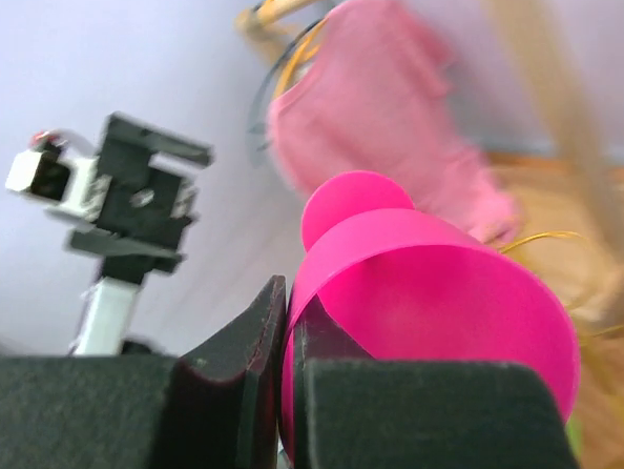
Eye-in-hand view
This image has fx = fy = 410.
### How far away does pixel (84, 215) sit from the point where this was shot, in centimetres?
~39.4 cm

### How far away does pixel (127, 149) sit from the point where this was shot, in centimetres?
~40.0 cm

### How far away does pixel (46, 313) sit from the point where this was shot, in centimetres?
~83.2 cm

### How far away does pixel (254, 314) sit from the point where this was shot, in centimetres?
~10.5 cm

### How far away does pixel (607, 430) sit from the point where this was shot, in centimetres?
~52.3 cm

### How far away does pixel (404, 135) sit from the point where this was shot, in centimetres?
~84.6 cm

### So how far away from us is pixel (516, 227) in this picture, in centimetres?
~77.6 cm

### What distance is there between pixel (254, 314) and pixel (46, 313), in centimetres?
~91.3 cm

